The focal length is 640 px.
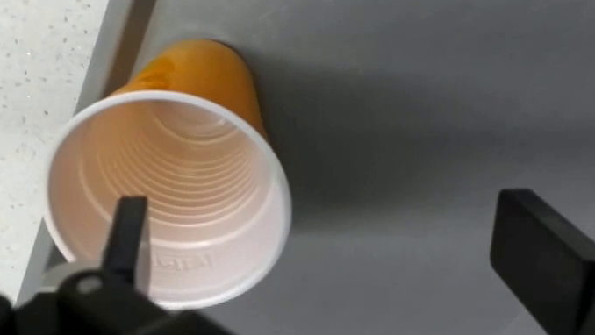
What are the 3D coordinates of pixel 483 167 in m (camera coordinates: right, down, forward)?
(0.098, -0.001, 0.363)

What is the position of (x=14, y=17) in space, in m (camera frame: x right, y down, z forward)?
(-0.146, -0.078, 0.313)

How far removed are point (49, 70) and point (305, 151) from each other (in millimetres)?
146

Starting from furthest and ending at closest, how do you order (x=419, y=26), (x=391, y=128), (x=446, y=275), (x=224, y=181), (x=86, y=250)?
(x=446, y=275) → (x=391, y=128) → (x=419, y=26) → (x=224, y=181) → (x=86, y=250)

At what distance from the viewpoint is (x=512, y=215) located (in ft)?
0.53

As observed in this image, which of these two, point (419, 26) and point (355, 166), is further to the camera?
point (355, 166)

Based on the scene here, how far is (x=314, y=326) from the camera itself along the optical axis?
1.356ft

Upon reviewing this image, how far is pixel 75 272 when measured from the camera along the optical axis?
114 millimetres

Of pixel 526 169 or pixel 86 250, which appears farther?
pixel 526 169

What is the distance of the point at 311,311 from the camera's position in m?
0.41

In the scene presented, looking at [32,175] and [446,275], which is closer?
[32,175]

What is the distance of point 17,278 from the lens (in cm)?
39.3

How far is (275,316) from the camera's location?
409 millimetres

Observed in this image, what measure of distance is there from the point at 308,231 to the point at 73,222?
0.17 m

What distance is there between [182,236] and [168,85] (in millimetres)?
81

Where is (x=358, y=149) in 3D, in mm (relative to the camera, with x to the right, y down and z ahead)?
(32, -10, 355)

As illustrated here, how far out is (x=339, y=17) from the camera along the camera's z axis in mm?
320

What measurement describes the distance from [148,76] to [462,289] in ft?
0.80

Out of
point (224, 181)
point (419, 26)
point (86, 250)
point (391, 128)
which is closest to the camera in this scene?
point (86, 250)

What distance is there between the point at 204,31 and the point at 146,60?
3.5 centimetres

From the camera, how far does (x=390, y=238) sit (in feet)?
1.26

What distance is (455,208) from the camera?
37.4 cm

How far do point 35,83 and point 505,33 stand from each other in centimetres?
24.2
